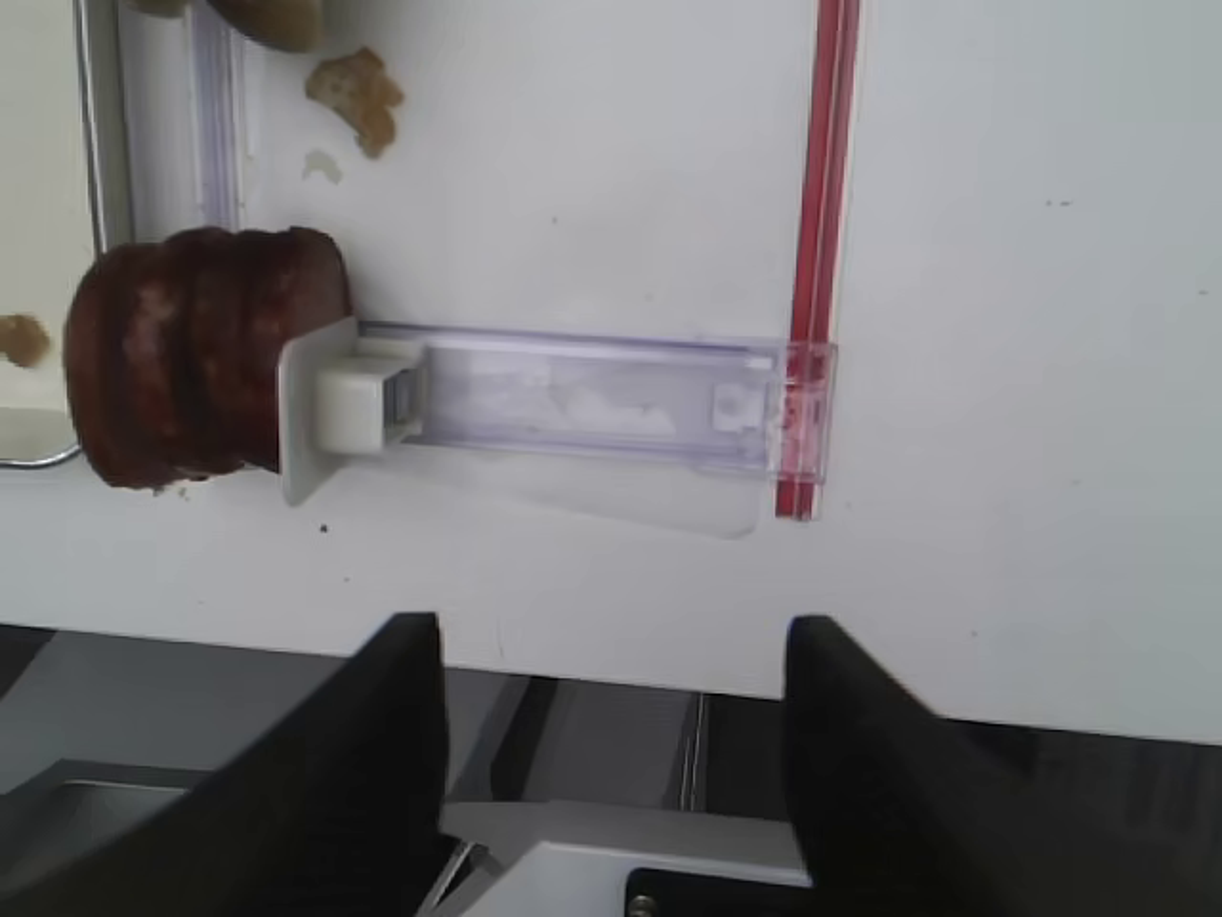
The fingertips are 0.146 meters off the work surface.
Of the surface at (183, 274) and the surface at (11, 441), the surface at (11, 441) is lower.
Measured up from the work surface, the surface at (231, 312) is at 0.053 meters.
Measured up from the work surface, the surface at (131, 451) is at 0.057 meters.
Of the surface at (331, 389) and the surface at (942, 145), the surface at (331, 389) is higher.
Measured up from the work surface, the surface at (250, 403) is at 0.056 meters.
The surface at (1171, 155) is 0.000 meters above the work surface.
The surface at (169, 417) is 0.058 meters above the work surface.
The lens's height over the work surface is 0.253 meters.
